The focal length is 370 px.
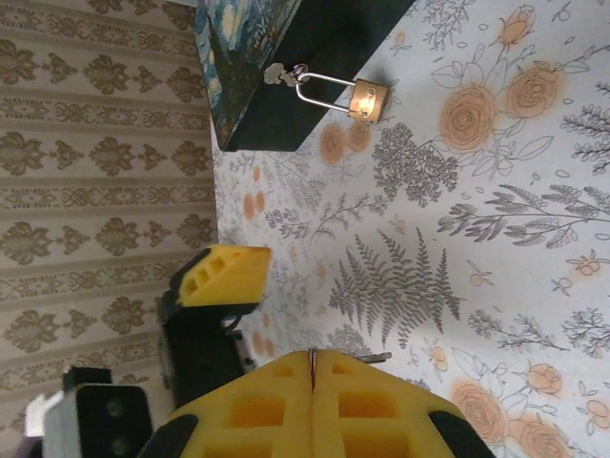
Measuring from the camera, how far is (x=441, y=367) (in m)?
0.270

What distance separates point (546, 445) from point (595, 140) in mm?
170

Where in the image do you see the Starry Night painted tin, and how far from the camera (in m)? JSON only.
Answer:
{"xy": [314, 68], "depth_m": 0.298}

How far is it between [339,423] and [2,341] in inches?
28.08

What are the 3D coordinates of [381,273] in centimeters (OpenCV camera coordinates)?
(6.3, 3.8, 31.7)

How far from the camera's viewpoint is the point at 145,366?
67.8cm

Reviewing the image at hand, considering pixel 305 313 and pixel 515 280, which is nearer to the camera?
pixel 515 280

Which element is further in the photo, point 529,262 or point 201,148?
point 201,148

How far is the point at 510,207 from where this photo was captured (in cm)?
21.9

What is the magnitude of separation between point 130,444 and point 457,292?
21.2 centimetres

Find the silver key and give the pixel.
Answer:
(377, 357)

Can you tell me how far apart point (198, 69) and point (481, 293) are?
2.268ft

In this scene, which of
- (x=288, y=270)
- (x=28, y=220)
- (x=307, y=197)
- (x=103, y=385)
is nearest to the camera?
(x=103, y=385)

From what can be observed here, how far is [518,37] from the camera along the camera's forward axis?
0.681 ft

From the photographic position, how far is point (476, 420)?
248 mm

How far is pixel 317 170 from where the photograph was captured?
0.385 meters

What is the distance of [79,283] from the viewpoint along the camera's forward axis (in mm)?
625

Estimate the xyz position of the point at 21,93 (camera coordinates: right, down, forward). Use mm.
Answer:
(-455, -215, 584)

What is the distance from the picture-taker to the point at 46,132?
601 millimetres
